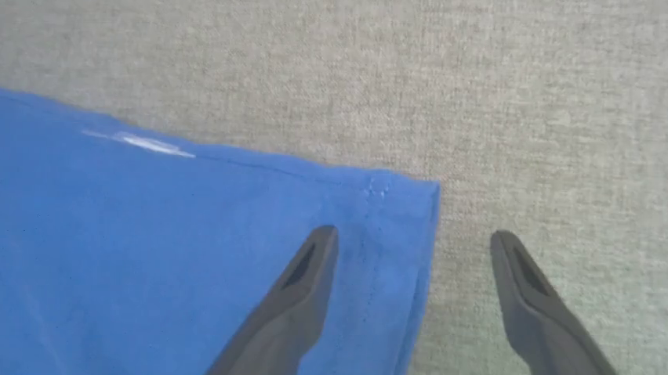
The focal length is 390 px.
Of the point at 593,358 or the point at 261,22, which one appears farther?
the point at 261,22

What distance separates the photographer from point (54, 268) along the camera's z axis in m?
0.142

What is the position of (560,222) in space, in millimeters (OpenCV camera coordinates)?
(64, 10, 101)

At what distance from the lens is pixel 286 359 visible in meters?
0.075

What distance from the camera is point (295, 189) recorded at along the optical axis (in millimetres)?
123

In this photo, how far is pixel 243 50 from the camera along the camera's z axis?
134mm

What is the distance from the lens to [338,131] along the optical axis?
0.121 meters

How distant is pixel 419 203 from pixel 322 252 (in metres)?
0.034

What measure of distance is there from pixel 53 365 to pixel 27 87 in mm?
99

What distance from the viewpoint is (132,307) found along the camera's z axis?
0.436 ft

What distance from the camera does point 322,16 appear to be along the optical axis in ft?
0.419

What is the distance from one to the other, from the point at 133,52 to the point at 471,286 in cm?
13.6

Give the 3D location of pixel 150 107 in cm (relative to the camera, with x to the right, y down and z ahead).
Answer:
(-6.0, -2.7, 14.0)

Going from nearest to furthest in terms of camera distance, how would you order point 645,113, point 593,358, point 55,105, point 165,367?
point 593,358, point 645,113, point 165,367, point 55,105

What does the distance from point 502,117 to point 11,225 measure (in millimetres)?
168

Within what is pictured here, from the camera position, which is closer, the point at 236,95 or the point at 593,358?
the point at 593,358

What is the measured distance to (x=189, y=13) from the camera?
141 mm

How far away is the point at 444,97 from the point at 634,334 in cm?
8.7

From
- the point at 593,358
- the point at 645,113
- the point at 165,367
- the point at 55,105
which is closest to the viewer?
the point at 593,358

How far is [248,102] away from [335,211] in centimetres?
4.6

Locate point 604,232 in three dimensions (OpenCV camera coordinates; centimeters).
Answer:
(7.5, 1.3, 9.7)

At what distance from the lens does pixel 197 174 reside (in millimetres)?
132

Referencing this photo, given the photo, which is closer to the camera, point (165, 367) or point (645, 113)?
point (645, 113)
